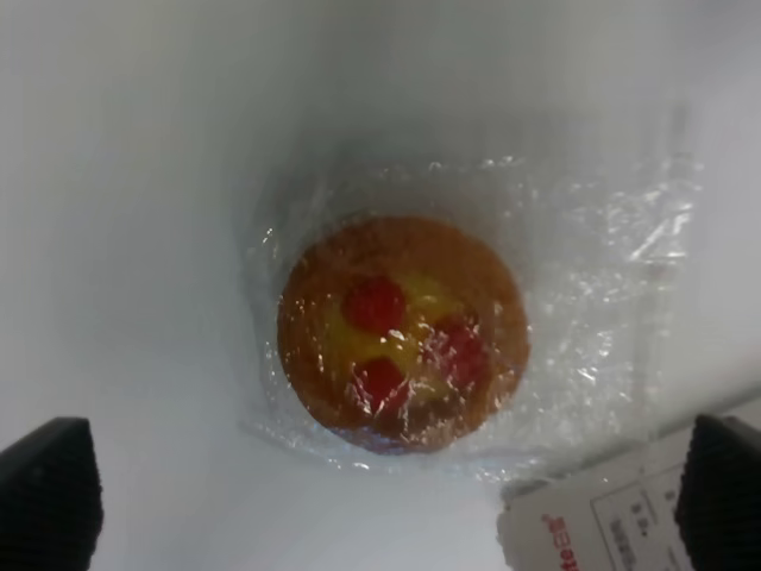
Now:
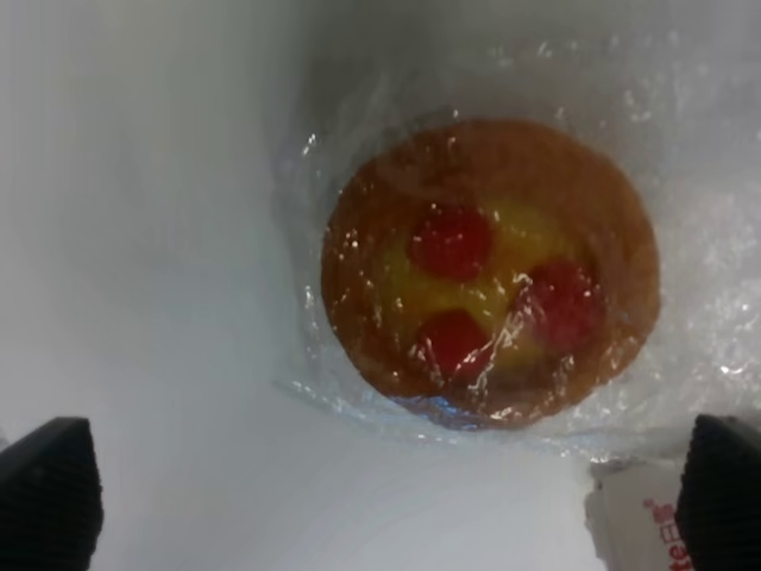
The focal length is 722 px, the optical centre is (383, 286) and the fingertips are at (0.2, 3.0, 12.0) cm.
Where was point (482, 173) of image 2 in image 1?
[393, 254]
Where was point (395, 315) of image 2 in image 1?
[334, 362]
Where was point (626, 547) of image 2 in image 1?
[528, 554]
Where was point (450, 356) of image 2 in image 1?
[376, 393]
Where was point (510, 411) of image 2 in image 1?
[425, 435]
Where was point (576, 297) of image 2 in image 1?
[465, 344]
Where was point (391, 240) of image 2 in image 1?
[329, 305]
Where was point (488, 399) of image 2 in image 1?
[408, 426]
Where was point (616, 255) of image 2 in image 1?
[491, 311]
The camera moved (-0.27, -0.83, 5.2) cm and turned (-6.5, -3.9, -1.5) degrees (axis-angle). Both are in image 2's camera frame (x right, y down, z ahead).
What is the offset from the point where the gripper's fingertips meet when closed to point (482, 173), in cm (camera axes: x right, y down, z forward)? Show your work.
Match in image 1: (393, 254)
Lens distortion: small
With the camera's turn undone = (393, 254) rotated by (6.5, 3.9, 1.5) degrees = (445, 172)
Shift in x = 445 - 482 = -37 px
Pixels from centre = 445 - 383 = 62 px
Depth = (focal length * move right - pixels from centre * move ahead) / shift = (722 * (-0.27) - 62 * 5.2) / (-37) = (-194.94 - 322.4) / (-37) = -517.34 / (-37) = 14.0 cm
Right of the camera = (x - centre x) * depth / focal length = (482 - 383) * 14.0 / 722 = 1.9 cm
Down from the camera = (y - centre y) * depth / focal length = (173 - 286) * 14.0 / 722 = -2.2 cm
From the fingertips = (right, down, depth) - fingertips = (1.9, -2.2, 14.0) - (0.2, 3.0, 12.0) = (1.7, -5.2, 2.0) cm
Between the fingers? no
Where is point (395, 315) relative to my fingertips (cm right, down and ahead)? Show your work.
Match in image 1: (334, 362)
Lens distortion: small
With the camera's turn undone = (334, 362) rotated by (6.5, 3.9, 1.5) degrees = (383, 279)
Shift in y = 279 - 315 = -36 px
Pixels from centre = 279 - 286 = -7 px
Depth = (focal length * move down - pixels from centre * move ahead) / shift = (722 * (-0.83) - (-7) * 5.2) / (-36) = (-599.26 - (-36.4)) / (-36) = -562.86 / (-36) = 15.6 cm
Right of the camera = (x - centre x) * depth / focal length = (395 - 383) * 15.6 / 722 = 0.3 cm
Down from the camera = (y - centre y) * depth / focal length = (315 - 286) * 15.6 / 722 = 0.6 cm
From the fingertips = (right, down, depth) - fingertips = (0.3, 0.6, 15.6) - (0.2, 3.0, 12.0) = (0.1, -2.4, 3.6) cm
Between the fingers? no
